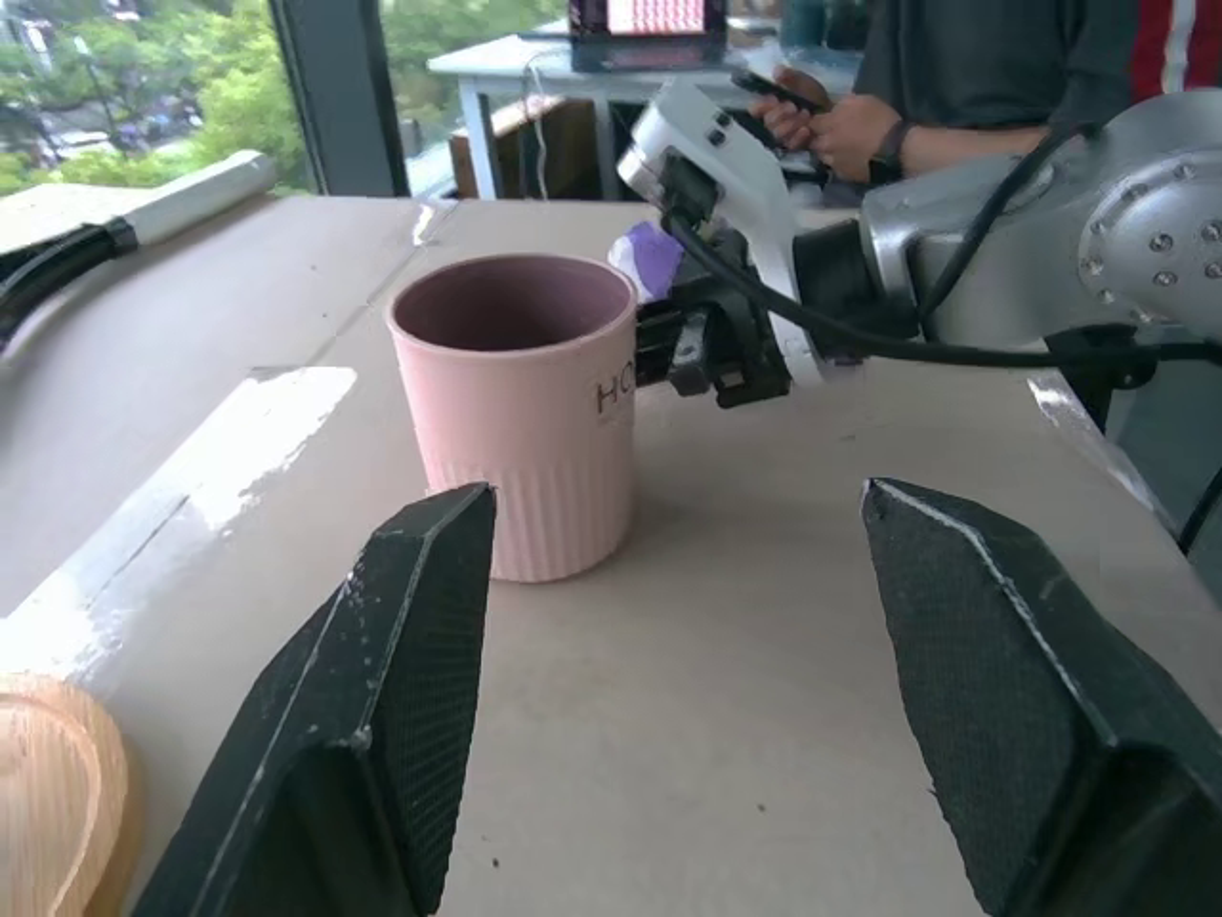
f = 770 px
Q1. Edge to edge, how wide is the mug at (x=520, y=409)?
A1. 7.2 cm

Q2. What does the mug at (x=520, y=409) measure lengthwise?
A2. 11.4 cm

